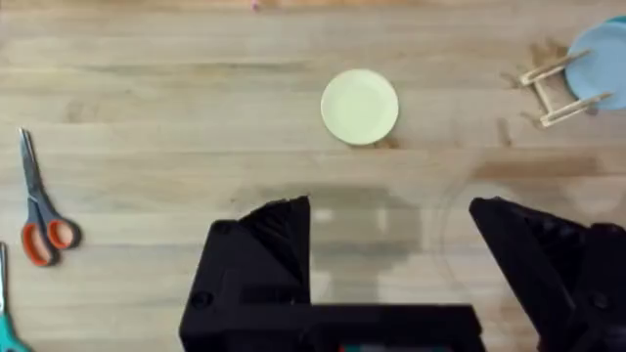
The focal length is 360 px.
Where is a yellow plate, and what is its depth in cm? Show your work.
Position in the image: (359, 98)
Edge pixels: (321, 107), (398, 107)
Size in the image = 398 - 321 = 77 px
Actual size ≈ 11.5 cm
Depth = focal length · actual size / size in the image = 360 · 11.5 / 77 = 53.8 cm
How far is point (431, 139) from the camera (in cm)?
53.1
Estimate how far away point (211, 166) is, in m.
0.534
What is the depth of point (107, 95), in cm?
54.7
